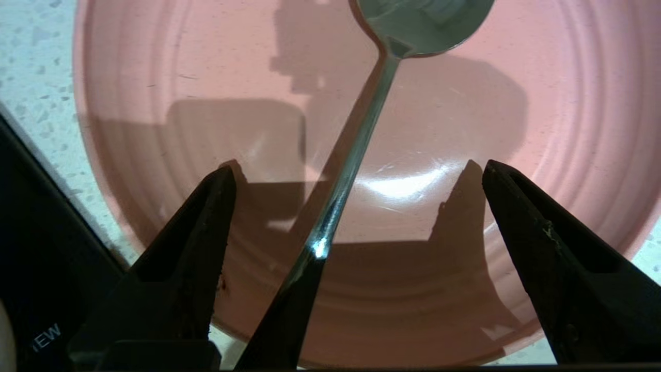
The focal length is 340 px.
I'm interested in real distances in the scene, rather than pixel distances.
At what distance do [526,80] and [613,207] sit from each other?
0.182 feet

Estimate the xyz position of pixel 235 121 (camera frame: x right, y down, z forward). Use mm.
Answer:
(-35, -26, 126)

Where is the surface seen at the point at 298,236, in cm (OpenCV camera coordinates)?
(-1.2, 1.7, 12.9)

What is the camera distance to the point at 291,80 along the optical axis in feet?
0.414

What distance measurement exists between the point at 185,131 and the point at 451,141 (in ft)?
0.327

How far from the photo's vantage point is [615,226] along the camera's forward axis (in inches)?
4.61

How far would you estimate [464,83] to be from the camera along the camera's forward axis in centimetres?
12.7

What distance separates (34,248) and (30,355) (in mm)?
39

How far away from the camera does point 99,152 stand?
0.348 feet

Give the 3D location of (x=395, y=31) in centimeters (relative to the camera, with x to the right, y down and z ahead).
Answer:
(2.2, -5.5, 11.4)

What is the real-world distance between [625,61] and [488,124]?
0.050m

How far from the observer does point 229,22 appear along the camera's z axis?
0.120 meters

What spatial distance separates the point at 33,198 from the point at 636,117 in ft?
0.725

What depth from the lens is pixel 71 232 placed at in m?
0.125

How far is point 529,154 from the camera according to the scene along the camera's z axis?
131 millimetres

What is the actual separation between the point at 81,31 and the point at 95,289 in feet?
0.293

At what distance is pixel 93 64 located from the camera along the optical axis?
0.343 ft

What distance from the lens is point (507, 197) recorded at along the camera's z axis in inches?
3.67
